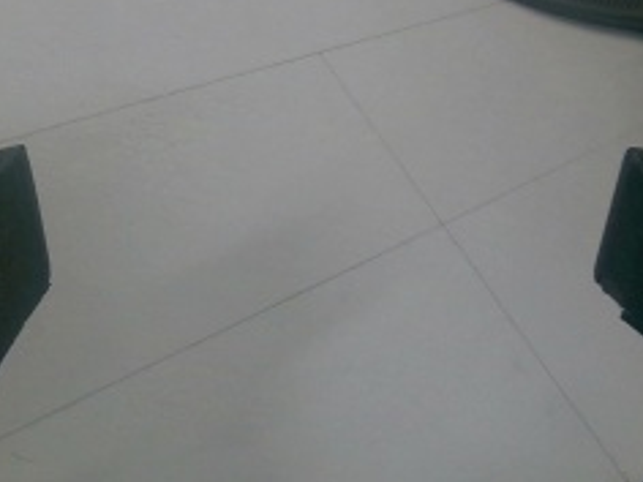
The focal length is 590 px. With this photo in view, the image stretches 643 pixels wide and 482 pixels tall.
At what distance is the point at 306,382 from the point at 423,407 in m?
0.039

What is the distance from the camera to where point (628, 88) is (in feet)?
0.988

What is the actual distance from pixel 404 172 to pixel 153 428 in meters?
0.134

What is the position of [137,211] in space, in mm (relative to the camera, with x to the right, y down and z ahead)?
(-63, -10, 197)

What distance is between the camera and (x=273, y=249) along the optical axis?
0.206m

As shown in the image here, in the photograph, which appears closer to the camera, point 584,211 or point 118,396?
point 118,396

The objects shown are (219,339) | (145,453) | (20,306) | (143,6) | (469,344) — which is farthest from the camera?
(143,6)

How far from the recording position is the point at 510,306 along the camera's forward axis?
0.730 ft

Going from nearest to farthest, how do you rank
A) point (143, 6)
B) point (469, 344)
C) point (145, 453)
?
point (145, 453) < point (469, 344) < point (143, 6)

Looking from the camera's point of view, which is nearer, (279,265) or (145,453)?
(145,453)

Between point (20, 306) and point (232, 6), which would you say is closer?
point (20, 306)

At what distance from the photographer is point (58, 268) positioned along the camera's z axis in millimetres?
181

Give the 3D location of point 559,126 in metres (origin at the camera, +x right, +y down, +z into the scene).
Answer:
(0.108, -0.052, 0.274)

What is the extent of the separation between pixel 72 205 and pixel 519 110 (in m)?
0.196

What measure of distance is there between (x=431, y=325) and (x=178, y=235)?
0.304 feet

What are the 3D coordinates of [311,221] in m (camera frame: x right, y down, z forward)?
(-0.004, -0.007, 0.215)

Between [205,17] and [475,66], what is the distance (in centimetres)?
12.6

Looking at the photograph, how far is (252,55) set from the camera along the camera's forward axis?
0.803ft

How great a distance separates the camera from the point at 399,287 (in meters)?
0.213

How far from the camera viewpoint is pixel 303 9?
10.47 inches

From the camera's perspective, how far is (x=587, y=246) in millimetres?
246

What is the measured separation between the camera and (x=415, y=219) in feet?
0.750

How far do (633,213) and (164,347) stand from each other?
5.31 inches
